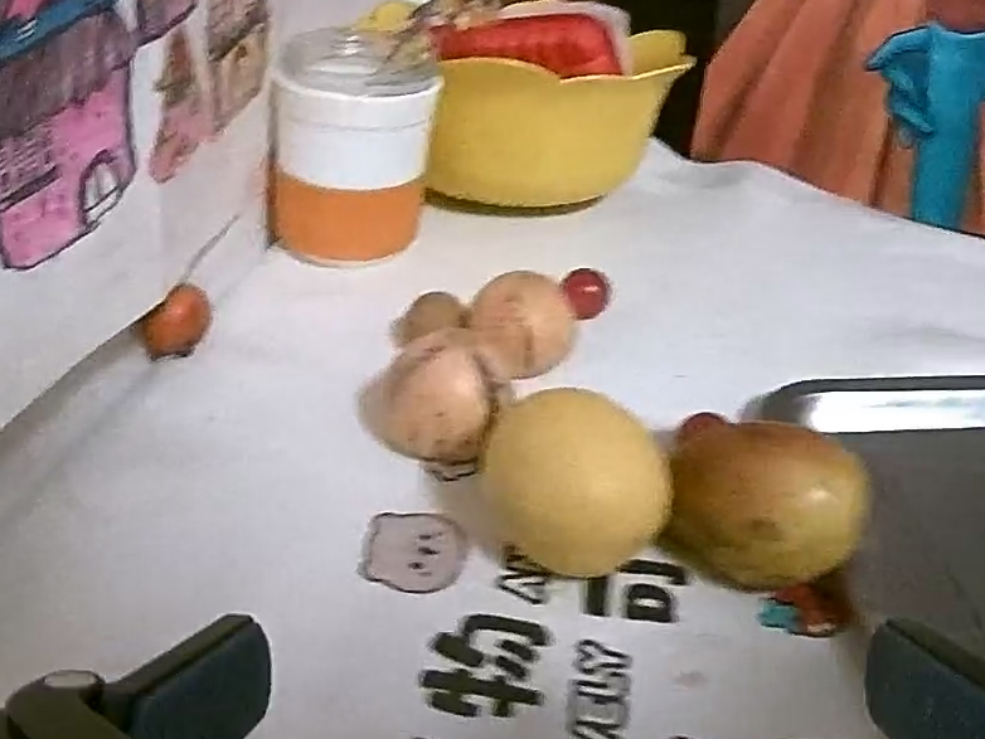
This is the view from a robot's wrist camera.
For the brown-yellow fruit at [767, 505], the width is 2.4 in.
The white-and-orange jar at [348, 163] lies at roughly 16.7 in from the camera.
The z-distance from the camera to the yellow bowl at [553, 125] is 19.3 in.
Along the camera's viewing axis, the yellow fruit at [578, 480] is 10.4 in out.
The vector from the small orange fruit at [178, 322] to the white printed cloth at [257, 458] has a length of 2.9 in.
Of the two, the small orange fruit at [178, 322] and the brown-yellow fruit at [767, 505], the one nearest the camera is the brown-yellow fruit.
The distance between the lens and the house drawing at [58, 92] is 9.6 in.
